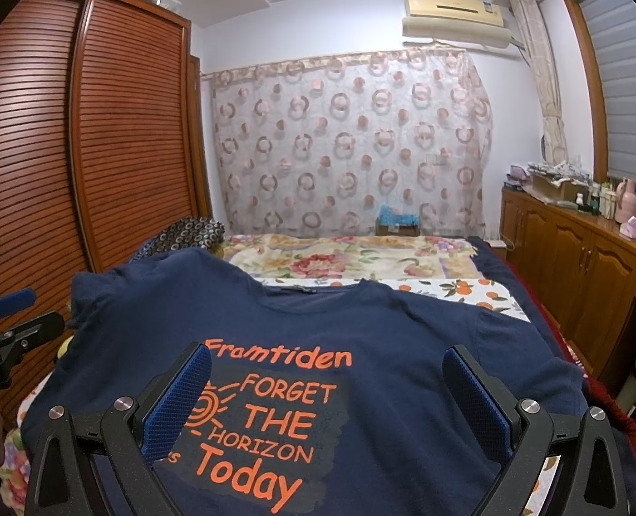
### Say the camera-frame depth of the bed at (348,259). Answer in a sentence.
The bed at (348,259) has a depth from the camera of 50.9 in.

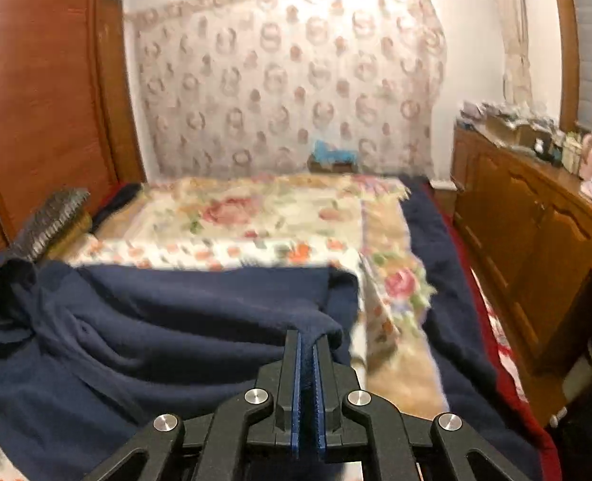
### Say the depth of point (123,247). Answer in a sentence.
Point (123,247) has a depth from the camera of 18.4 in.

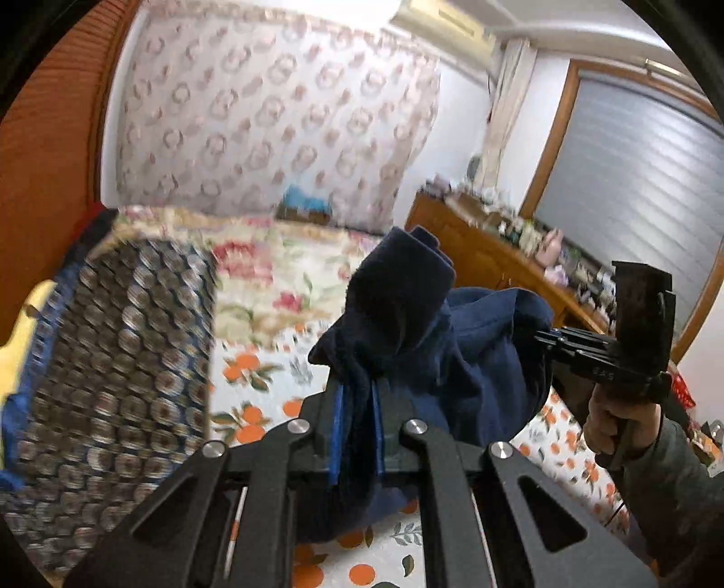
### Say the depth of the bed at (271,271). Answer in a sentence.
The bed at (271,271) has a depth from the camera of 36.7 in.

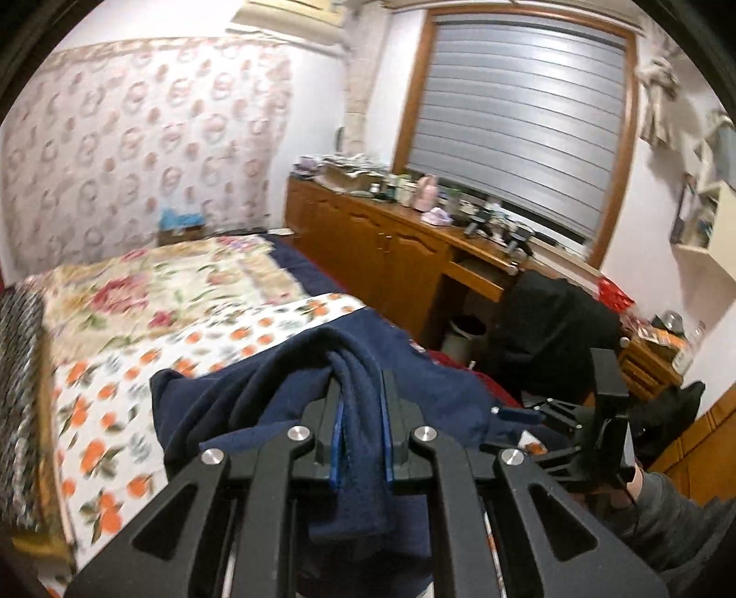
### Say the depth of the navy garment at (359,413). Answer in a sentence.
The navy garment at (359,413) has a depth from the camera of 3.8 in.

